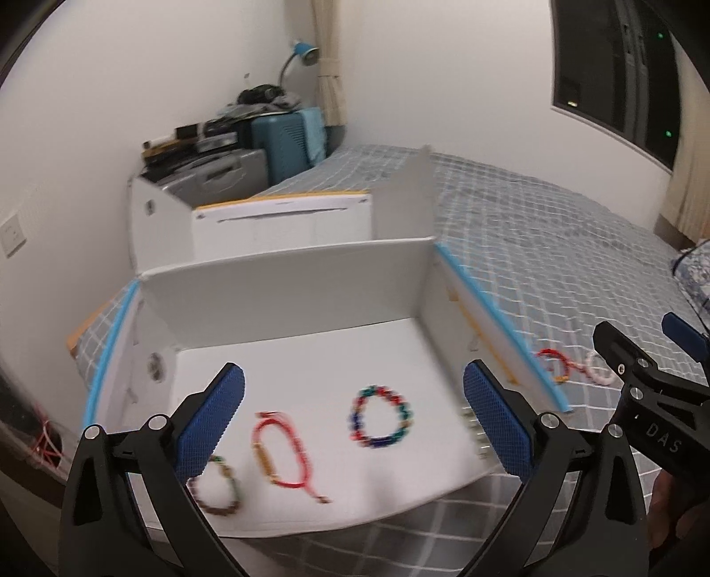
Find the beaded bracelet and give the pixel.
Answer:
[382,417]

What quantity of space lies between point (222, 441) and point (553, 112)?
56.87 inches

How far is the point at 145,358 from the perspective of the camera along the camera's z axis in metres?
0.212

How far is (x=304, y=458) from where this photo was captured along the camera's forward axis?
0.216 metres

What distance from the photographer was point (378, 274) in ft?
1.003

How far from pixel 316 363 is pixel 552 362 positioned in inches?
12.67

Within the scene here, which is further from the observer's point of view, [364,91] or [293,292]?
[364,91]

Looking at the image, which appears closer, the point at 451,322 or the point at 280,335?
the point at 451,322

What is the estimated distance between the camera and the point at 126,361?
0.174 meters

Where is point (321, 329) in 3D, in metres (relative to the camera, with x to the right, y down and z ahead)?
(-0.040, 0.046, 0.336)

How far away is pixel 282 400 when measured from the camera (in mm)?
263

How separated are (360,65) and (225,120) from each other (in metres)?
0.677

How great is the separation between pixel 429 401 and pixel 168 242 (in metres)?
0.391

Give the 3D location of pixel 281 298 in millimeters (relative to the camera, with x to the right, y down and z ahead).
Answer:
(-79, 7, 291)

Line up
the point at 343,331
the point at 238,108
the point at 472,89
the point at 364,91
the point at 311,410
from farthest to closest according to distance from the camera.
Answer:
1. the point at 364,91
2. the point at 472,89
3. the point at 238,108
4. the point at 343,331
5. the point at 311,410

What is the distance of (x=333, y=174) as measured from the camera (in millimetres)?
917

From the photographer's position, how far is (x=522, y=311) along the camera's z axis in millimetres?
382

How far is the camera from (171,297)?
0.817ft
